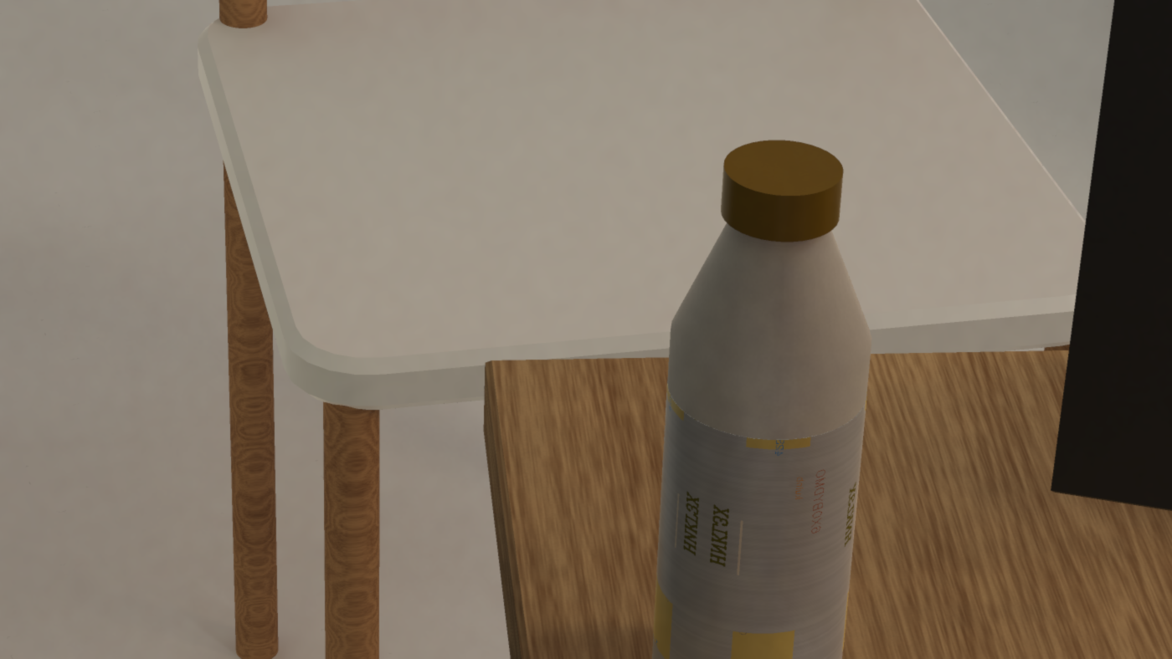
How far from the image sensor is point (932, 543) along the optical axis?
944 mm

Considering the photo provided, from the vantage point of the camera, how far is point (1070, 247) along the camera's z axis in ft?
5.529

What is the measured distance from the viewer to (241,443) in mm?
2027

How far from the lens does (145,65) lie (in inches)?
112.97

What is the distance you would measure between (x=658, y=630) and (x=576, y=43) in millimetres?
1041

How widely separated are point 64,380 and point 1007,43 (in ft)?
3.316

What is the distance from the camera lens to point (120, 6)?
2.975 metres

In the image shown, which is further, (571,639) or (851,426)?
(571,639)

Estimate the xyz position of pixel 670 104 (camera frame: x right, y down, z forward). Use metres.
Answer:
(0.048, -0.127, 1.812)

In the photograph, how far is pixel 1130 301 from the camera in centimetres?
75.2

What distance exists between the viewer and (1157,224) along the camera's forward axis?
29.14 inches

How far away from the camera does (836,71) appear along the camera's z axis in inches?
73.10

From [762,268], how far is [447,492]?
150.5 cm

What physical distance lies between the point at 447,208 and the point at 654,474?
74.1 cm

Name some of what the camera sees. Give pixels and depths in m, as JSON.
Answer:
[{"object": "bottle", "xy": [763, 423], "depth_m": 0.811}]

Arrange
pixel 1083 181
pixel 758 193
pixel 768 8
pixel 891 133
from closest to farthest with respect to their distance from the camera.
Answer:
pixel 758 193 < pixel 891 133 < pixel 768 8 < pixel 1083 181

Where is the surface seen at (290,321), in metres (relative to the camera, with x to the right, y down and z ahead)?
(-0.147, -0.004, 1.595)

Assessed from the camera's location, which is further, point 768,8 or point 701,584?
point 768,8
